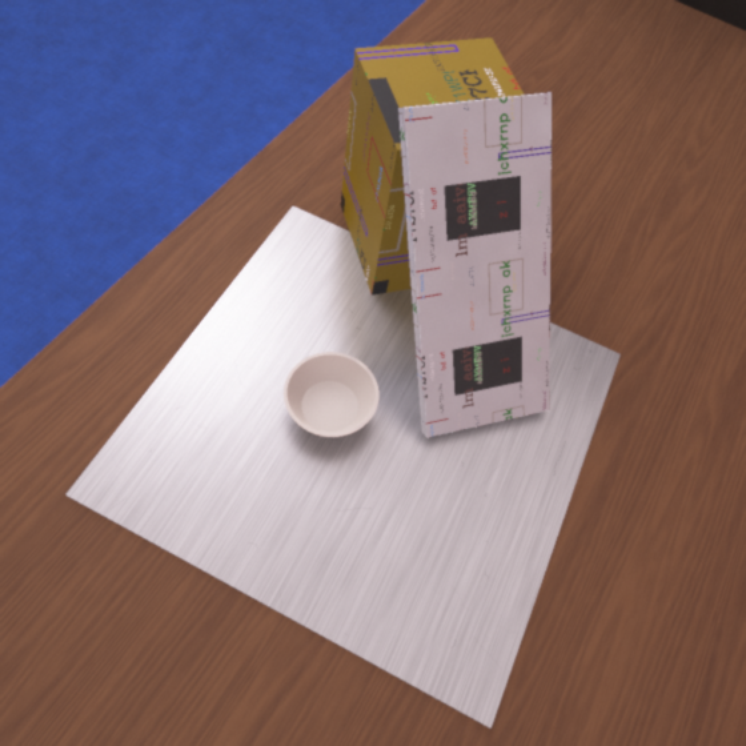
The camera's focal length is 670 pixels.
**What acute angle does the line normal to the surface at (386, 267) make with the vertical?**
About 90°

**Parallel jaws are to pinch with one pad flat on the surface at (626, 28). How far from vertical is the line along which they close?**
About 0°

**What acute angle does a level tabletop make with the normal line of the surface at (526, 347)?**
About 40°

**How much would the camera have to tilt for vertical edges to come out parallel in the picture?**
About 60°

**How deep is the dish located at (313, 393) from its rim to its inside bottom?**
About 0.020 m

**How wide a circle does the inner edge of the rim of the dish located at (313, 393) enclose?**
About 0.062 m

